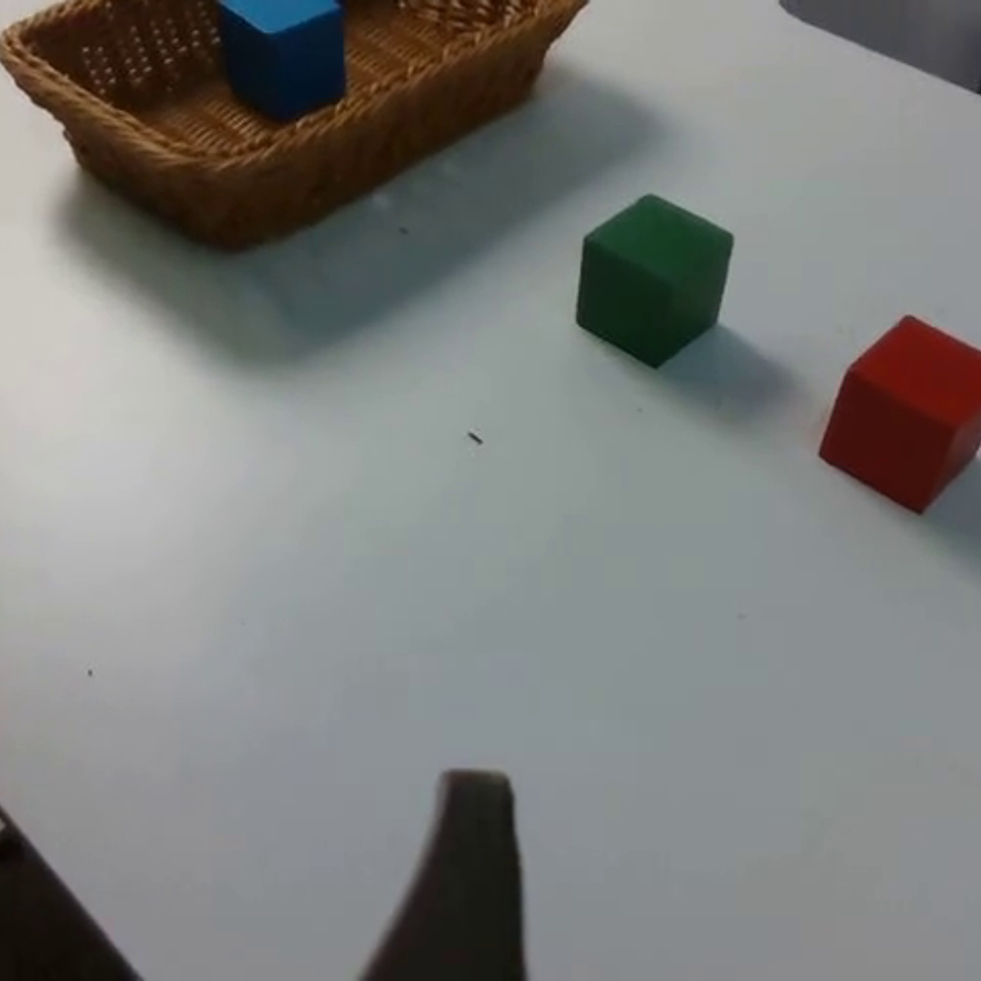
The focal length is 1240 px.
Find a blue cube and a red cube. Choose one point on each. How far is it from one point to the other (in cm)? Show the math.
Blue cube: pixel (283, 50), depth ≈ 67.4 cm
Red cube: pixel (914, 409), depth ≈ 49.5 cm
Offset across the image ≈ 34.0 cm
Depth offset = 67.4 - 49.5 = 17.9 cm
Straight-line distance = sqrt(offset across the image^2 + depth offset^2) = sqrt(34.0^2 + 17.9^2) = 38.4 cm
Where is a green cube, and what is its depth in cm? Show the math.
Position in the image: (655, 276)
Edges: (618, 345), (686, 208)
Span in pixels = sqrt((686 - 618)^2 + (345 - 208)^2) = 153 px
Physical span ≈ 6.9 cm
Distance from the camera = focal length * physical span / span in pixels = 1240 * 6.9 / 153 = 55.9 cm
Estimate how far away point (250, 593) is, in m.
0.497
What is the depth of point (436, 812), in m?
0.422
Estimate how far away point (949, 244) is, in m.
0.648
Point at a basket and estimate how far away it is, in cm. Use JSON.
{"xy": [266, 146], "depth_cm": 58.2}
